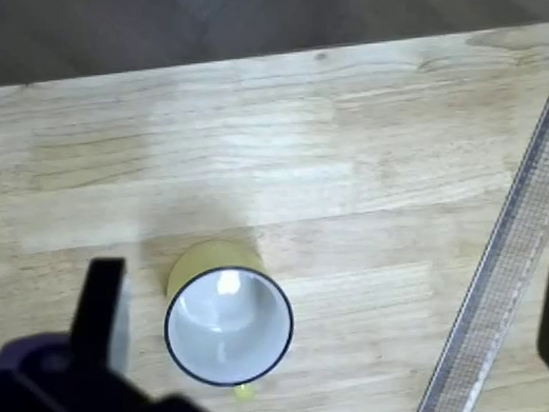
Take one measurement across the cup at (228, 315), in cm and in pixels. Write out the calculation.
True size: about 11.4 cm
Edge pixels: (225, 386), (233, 242)
Size in the image = sqrt((233 - 225)^2 + (386 - 242)^2) = 144 px
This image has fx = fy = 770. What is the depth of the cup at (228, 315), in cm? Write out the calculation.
Distance = focal length * true size / size in the image = 770 * 11.4 / 144 = 61.0 cm
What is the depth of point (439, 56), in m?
0.614
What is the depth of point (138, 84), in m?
0.603
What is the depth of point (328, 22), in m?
1.284
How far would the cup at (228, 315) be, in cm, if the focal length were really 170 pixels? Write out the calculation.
Distance = focal length * true size / size in the image = 170 * 11.4 / 144 = 13.5 cm
